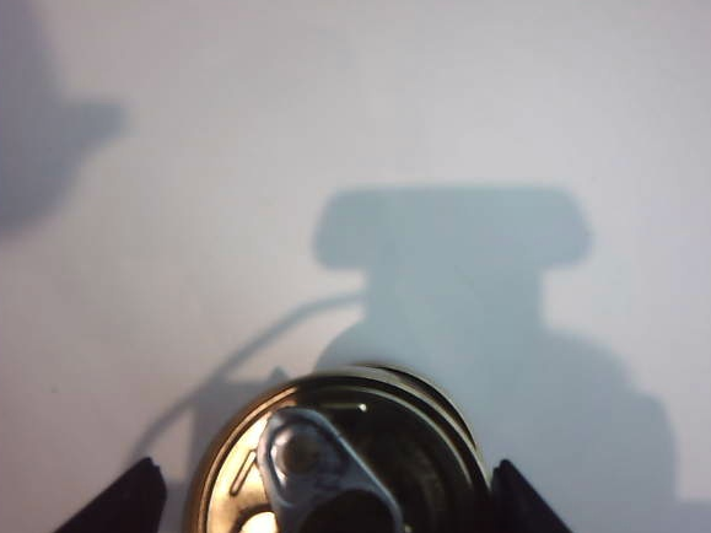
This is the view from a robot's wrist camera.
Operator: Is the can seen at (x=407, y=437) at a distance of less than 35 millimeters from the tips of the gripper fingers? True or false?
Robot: True.
